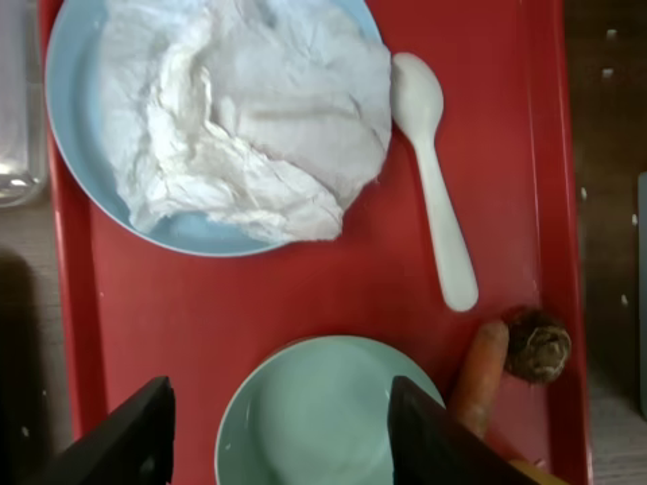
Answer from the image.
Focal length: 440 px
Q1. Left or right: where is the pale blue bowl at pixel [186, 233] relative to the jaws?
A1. left

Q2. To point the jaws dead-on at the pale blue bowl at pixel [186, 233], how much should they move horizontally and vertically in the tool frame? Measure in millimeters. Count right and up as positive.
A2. -52, -26

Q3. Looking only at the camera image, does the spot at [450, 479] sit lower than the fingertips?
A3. yes

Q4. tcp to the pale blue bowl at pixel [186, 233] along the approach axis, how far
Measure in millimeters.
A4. 142

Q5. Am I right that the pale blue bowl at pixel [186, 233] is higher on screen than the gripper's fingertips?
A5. yes

